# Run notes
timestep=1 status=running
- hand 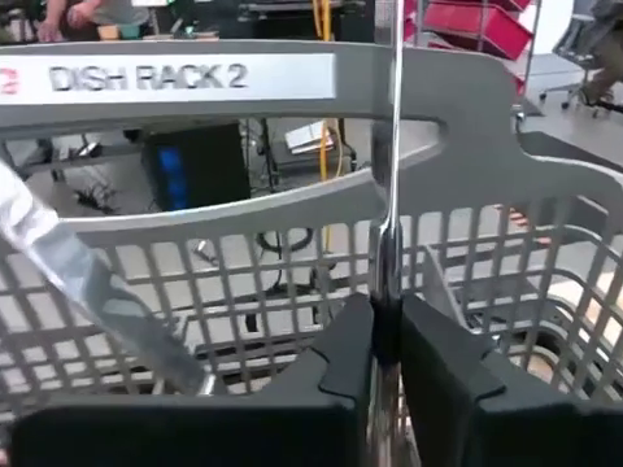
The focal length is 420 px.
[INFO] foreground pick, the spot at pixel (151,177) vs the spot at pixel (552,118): spot at pixel (151,177)
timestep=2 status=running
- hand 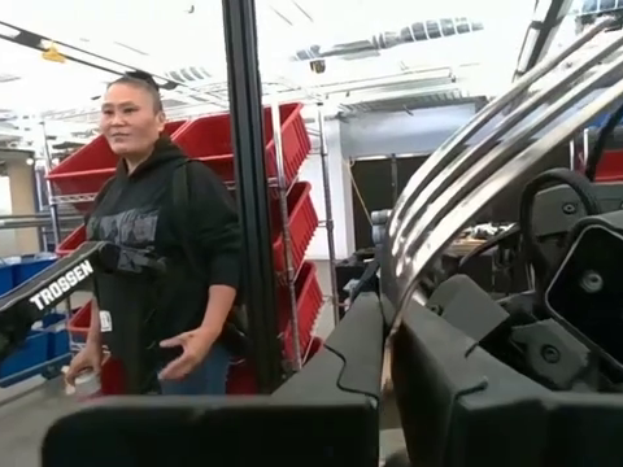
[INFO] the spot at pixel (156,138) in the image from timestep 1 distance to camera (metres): 2.11
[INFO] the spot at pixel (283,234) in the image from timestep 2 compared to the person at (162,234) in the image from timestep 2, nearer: person at (162,234) in the image from timestep 2
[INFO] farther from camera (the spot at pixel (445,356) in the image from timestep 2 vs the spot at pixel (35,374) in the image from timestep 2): spot at pixel (35,374) in the image from timestep 2
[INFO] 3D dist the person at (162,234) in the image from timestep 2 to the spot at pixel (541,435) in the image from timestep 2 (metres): 1.16
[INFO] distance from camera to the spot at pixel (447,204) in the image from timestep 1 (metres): 0.14
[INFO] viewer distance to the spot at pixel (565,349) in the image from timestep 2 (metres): 0.15
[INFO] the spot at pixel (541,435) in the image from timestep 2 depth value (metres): 0.04
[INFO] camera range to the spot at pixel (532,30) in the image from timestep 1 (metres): 3.43
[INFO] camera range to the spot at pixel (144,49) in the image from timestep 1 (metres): 0.12
